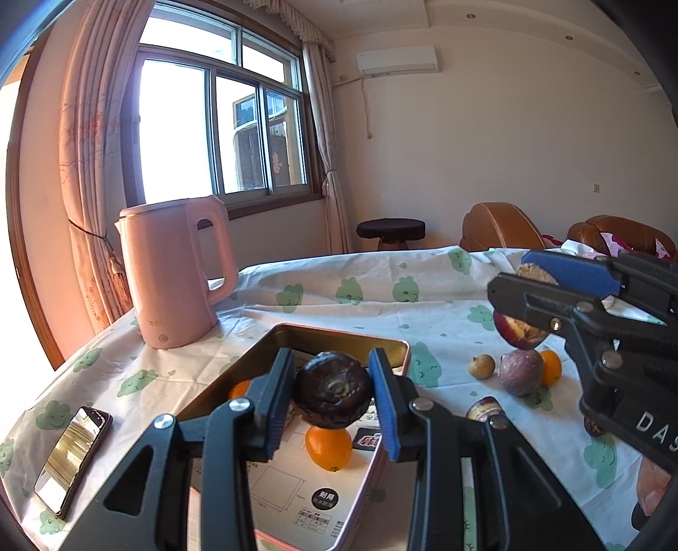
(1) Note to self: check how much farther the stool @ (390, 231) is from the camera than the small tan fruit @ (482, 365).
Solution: ~1759 millimeters.
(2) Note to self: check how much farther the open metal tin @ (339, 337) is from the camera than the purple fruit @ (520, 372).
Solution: ~84 millimeters.
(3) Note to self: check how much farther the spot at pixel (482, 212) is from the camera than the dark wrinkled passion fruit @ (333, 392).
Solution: ~1269 millimeters.
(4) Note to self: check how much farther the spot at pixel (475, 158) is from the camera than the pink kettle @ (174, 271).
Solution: ~1600 millimeters.
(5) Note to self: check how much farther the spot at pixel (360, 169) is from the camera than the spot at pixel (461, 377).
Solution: ~2140 millimeters.
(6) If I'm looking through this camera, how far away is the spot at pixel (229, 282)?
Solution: ~377 millimeters.
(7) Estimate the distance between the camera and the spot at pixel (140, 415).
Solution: ~202 millimeters.
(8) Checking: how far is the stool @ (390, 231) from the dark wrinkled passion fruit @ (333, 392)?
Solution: ~1999 millimeters.
